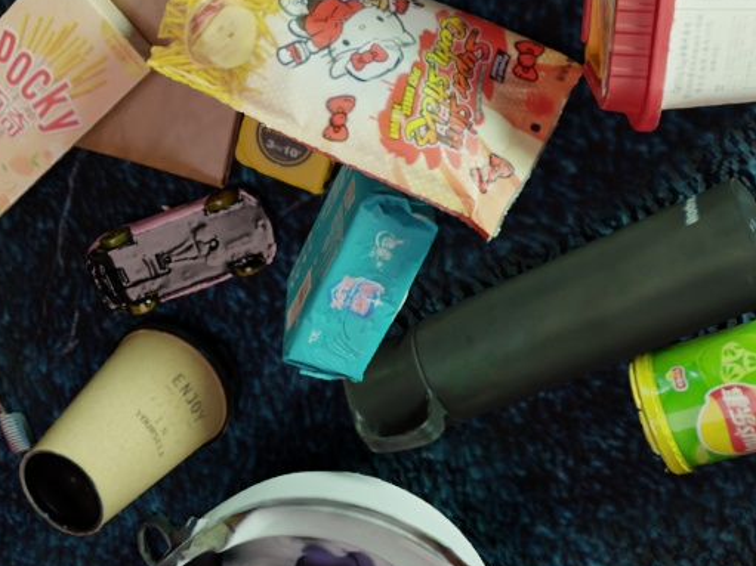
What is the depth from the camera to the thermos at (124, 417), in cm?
83.9
